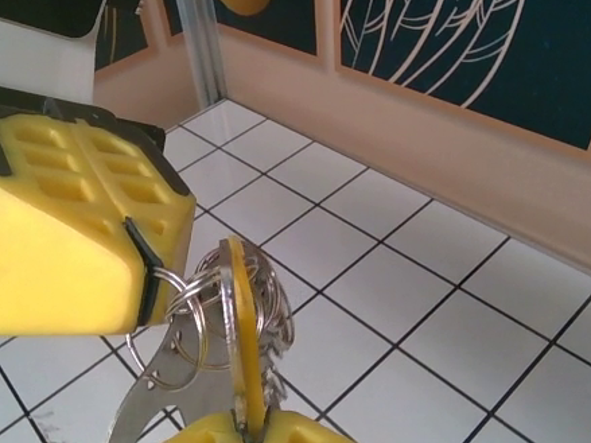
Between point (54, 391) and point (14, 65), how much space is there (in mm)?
434

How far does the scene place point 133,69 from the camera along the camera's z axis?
2.659 feet

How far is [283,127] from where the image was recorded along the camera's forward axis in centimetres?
81.2

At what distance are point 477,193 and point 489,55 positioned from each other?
16.1cm

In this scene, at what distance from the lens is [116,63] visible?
787 millimetres

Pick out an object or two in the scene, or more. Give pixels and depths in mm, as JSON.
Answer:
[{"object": "brass-yellow key", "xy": [245, 311], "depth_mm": 81}]

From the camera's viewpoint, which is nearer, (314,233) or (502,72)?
(502,72)

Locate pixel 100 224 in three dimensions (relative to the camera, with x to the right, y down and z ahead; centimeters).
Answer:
(-3.9, 0.1, 10.2)

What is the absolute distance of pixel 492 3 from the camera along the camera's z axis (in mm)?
523

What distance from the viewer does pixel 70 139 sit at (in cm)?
13.0

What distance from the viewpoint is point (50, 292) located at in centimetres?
9.9

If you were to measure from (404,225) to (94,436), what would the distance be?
40.3 cm

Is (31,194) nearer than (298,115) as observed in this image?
Yes

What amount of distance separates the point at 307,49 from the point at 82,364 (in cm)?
49.0

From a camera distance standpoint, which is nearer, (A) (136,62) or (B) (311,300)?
(B) (311,300)

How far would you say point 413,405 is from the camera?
1.530ft

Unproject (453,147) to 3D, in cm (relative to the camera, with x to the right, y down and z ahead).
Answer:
(18.1, -8.5, 64.1)

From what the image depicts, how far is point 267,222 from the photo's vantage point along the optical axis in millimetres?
655
